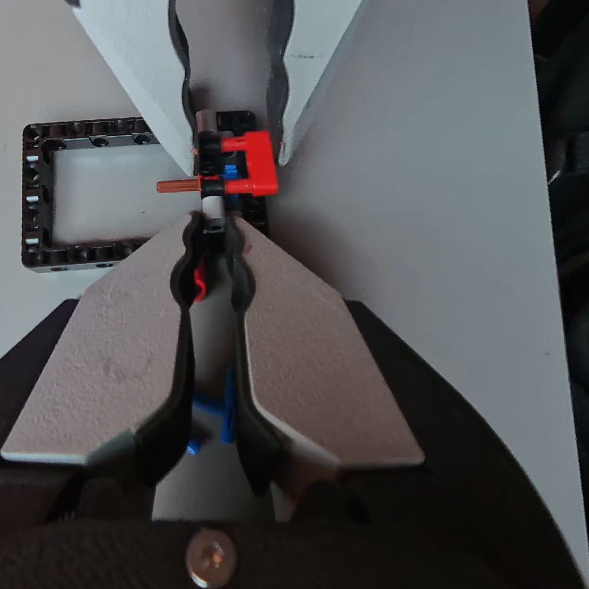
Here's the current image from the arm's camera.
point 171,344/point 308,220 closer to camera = point 171,344
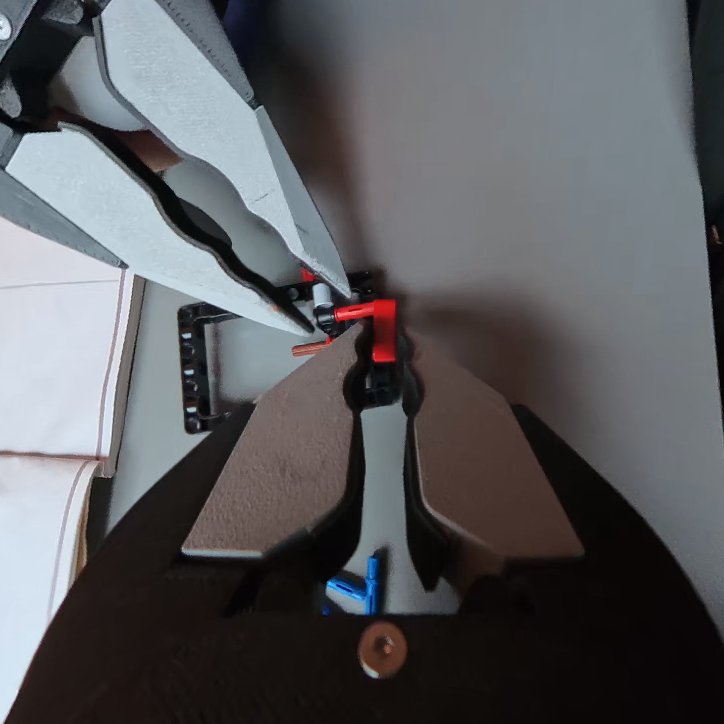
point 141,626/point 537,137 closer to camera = point 141,626
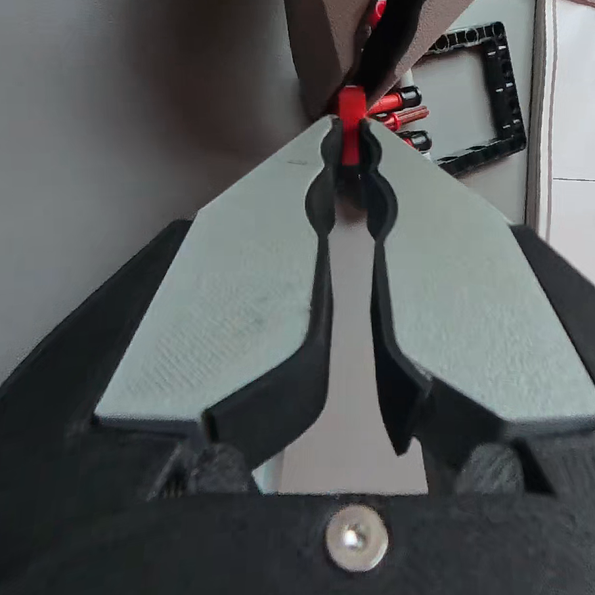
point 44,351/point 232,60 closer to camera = point 44,351
